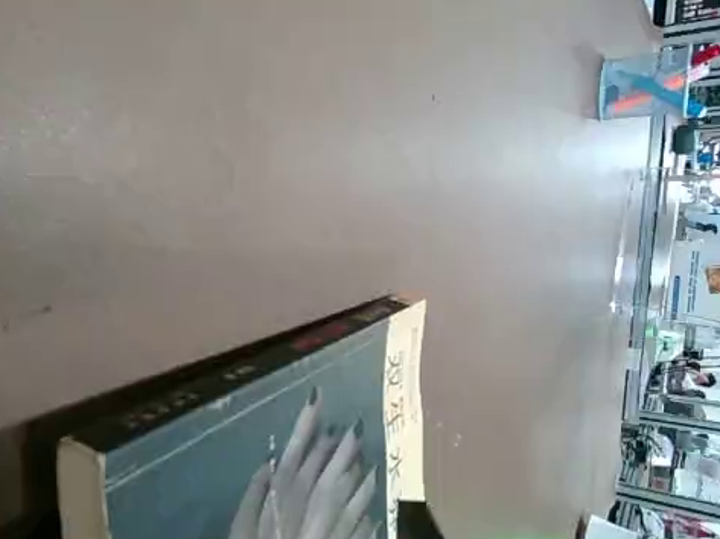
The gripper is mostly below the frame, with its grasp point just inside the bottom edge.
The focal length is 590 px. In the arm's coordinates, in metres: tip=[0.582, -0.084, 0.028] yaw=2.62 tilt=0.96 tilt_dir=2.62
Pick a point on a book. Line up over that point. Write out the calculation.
Book: at (229, 504)
Spot straight below the gripper: (235, 510)
Error right in the picture ≈ -0.003 m
Error up in the picture ≈ 0.003 m
Picture right, in the arm's axes = (cos(yaw), sin(yaw)) = (cos(2.62), sin(2.62)) = (-0.867, 0.498)
Picture up, in the arm's axes = (-sin(yaw), cos(yaw)) = (-0.498, -0.867)
Move = error right · picture right + error up · picture up = -0.003 · (-0.867, 0.498) + 0.003 · (-0.498, -0.867) = (0.001, -0.004) m
Target = tip + move = (0.582, -0.084) + (0.001, -0.004) = (0.583, -0.088) m
Length of the move = √(0.001² + (-0.004)²) = 0.004 m
Lined up already (within 0.02 m)? 0.004 < 0.02, so yes
